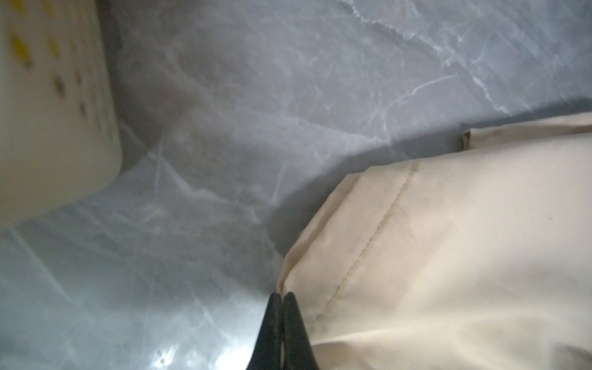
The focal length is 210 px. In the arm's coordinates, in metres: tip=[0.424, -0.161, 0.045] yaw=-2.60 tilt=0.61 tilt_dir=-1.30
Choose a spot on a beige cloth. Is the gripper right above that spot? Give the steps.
Beige cloth: pixel (436, 271)
Spot straight below the gripper: (272, 284)
Error right in the image ≈ 0.092 m
Error up in the image ≈ 0.007 m
Image right, in the arm's axes = (cos(yaw), sin(yaw)) = (cos(-2.60), sin(-2.60)) = (-0.857, -0.516)
Image up, in the arm's axes = (-sin(yaw), cos(yaw)) = (0.516, -0.857)
Move = error right × image right + error up × image up = 0.092 × (-0.857, -0.516) + 0.007 × (0.516, -0.857) = (-0.075, -0.053) m
New position = tip + move = (0.424, -0.161) + (-0.075, -0.053) = (0.349, -0.214) m
Distance to move = √((-0.075)² + (-0.053)²) = 0.092 m
Lined up (within 0.02 m)? 0.092 ≥ 0.02, so no
